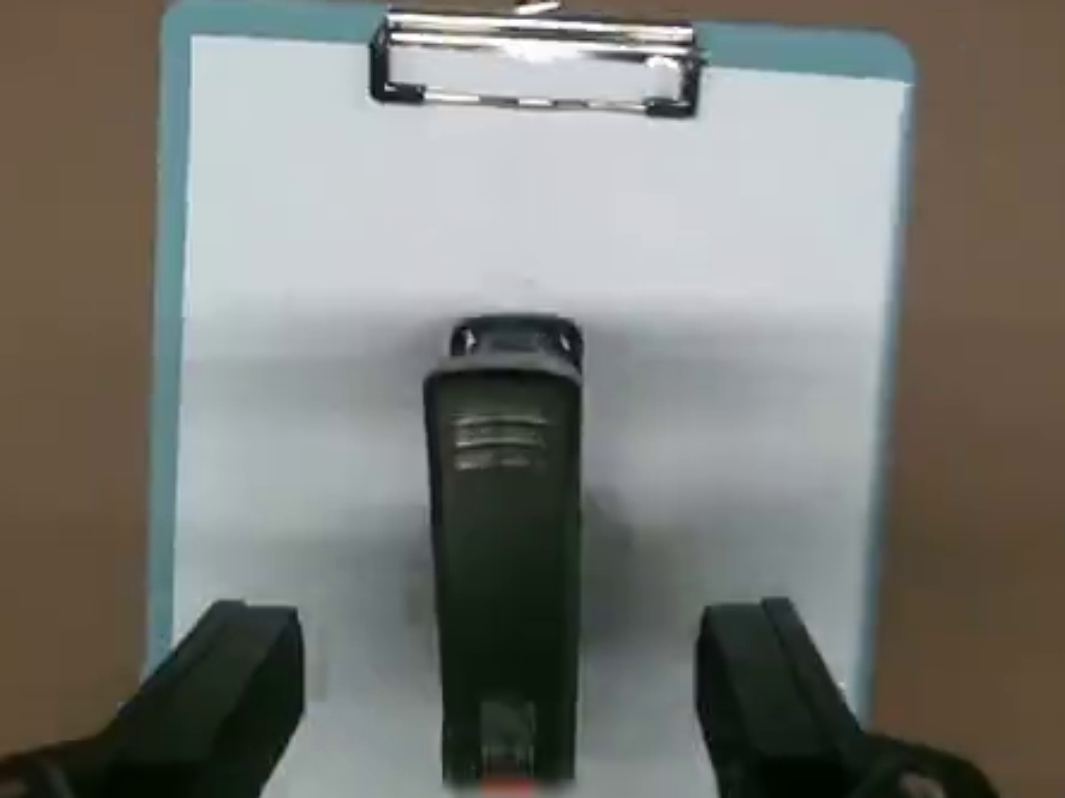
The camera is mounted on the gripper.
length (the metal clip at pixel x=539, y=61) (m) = 0.10
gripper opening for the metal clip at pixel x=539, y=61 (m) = 0.03
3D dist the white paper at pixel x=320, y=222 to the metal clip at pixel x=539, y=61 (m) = 0.08
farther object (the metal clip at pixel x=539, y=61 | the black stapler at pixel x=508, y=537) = metal clip
